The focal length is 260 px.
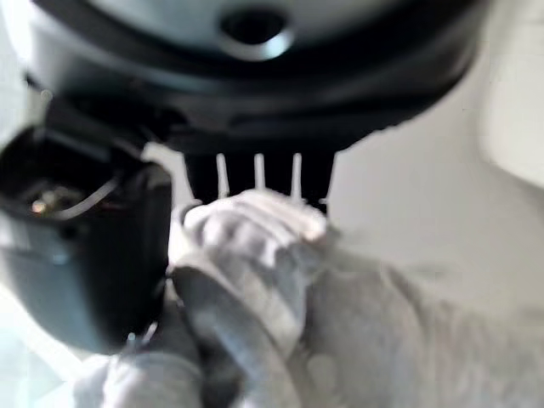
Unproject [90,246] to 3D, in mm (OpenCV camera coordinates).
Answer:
(-39, 7, 56)

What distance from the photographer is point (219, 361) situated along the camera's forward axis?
8.2 centimetres

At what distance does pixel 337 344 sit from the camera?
107mm

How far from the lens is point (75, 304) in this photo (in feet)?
0.205

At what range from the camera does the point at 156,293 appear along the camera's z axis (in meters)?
0.081

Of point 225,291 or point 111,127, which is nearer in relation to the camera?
point 111,127

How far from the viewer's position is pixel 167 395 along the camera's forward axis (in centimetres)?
7.3

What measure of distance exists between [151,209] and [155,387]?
0.051 metres

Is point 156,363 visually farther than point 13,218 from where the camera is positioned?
Yes

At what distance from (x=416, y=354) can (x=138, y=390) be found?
0.377 feet

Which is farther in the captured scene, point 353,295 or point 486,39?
point 486,39

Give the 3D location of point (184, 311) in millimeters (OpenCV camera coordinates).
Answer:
(-30, 34, 88)

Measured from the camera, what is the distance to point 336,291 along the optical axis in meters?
0.116

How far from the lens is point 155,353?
7.8 centimetres

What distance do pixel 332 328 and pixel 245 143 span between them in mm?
83

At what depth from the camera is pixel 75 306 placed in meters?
0.063

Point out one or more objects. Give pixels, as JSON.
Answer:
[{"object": "folds", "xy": [254, 229]}]

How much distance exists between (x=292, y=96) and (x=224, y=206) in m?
0.064
